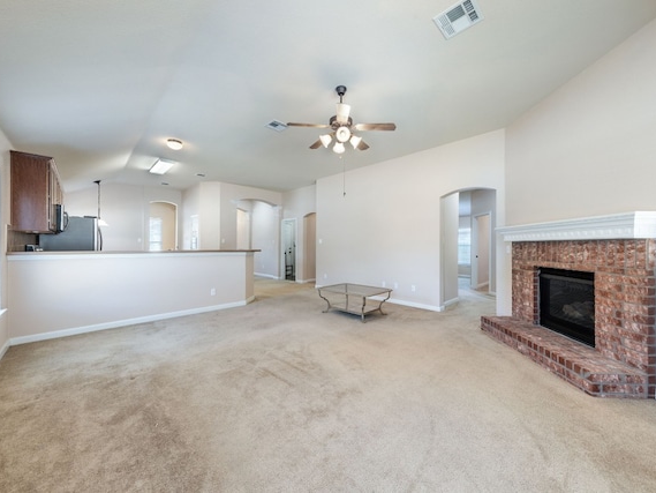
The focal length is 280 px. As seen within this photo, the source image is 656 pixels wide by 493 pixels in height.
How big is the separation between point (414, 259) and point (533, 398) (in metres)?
3.30

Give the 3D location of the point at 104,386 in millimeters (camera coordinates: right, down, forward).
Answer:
(-1901, 1186, 2405)

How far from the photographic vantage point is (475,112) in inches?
144

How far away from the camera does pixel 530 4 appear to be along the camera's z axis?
201 centimetres

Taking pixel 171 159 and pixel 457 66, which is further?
pixel 171 159

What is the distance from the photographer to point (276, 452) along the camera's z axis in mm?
1641

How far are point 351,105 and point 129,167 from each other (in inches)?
212

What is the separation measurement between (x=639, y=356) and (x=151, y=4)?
4372mm

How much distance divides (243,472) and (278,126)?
3.81m

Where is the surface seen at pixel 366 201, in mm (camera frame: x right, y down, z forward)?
(833, -985, 6174)

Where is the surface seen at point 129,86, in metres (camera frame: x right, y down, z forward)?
(-1.87, -1.51, 2.66)

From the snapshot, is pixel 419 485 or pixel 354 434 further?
pixel 354 434

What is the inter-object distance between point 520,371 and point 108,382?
12.2ft

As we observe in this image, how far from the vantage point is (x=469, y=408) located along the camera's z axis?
207 cm

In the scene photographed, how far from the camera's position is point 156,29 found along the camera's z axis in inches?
79.5

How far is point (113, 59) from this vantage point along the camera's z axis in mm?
2228

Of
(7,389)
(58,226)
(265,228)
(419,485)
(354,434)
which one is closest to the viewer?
(419,485)

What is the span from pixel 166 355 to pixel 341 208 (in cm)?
468

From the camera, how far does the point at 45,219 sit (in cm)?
349

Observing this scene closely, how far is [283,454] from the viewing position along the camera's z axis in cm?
162

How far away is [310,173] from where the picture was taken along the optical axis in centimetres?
670

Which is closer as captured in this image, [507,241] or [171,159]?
[507,241]

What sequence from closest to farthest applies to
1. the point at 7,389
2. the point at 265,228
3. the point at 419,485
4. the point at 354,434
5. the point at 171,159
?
the point at 419,485
the point at 354,434
the point at 7,389
the point at 171,159
the point at 265,228
